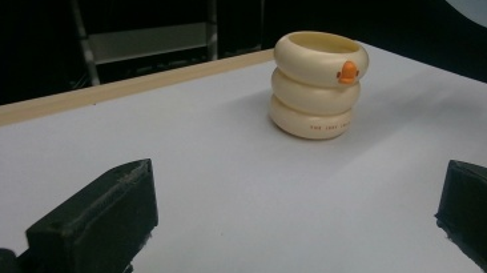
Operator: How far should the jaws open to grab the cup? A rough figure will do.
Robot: 4 inches
